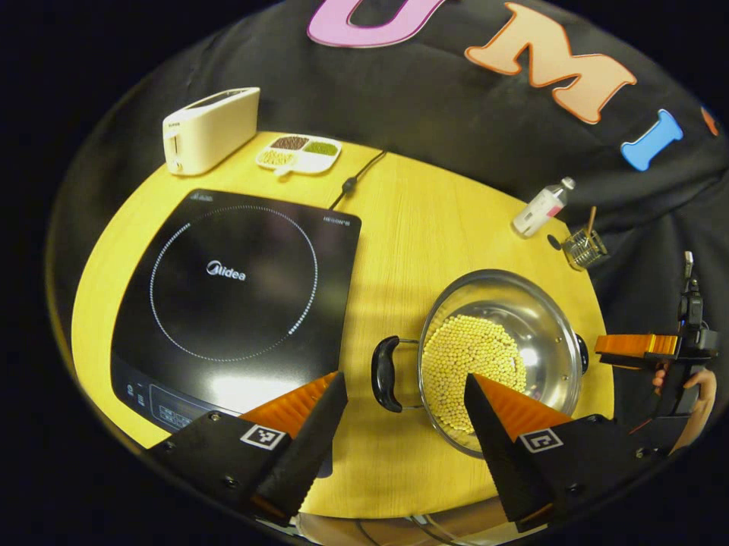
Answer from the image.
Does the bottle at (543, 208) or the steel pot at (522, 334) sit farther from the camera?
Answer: the bottle
